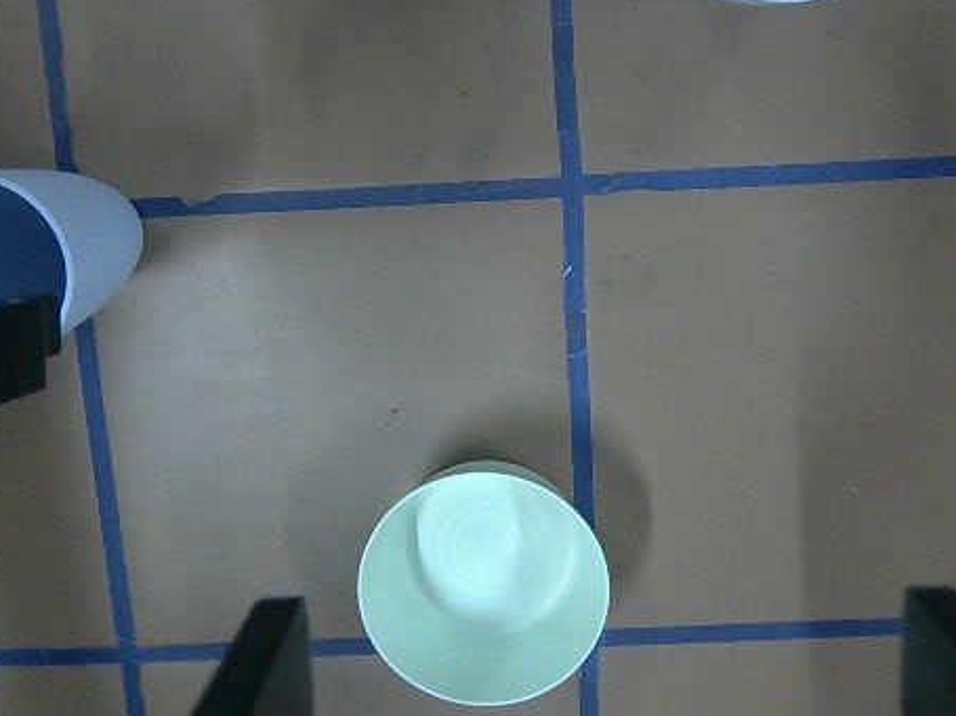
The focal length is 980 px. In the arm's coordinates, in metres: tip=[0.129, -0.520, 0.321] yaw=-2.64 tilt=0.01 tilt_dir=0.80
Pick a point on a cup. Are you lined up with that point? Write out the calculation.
Cup: at (7, 232)
Going straight down, the gripper lands at: (565, 311)
Offset right in the image ≈ -0.256 m
Offset up in the image ≈ 0.048 m
Image right, in the arm's axes = (cos(yaw), sin(yaw)) = (cos(-2.64), sin(-2.64)) = (-0.877, -0.481)
Image up, in the arm's axes = (-sin(yaw), cos(yaw)) = (0.481, -0.877)
Move = offset right × image right + offset up × image up = -0.256 × (-0.877, -0.481) + 0.048 × (0.481, -0.877) = (0.248, 0.081) m
Target = tip + move = (0.129, -0.520) + (0.248, 0.081) = (0.377, -0.439) m
Distance to move = √(0.248² + 0.081²) = 0.261 m
Lined up (within 0.02 m)? 0.261 ≥ 0.02, so no
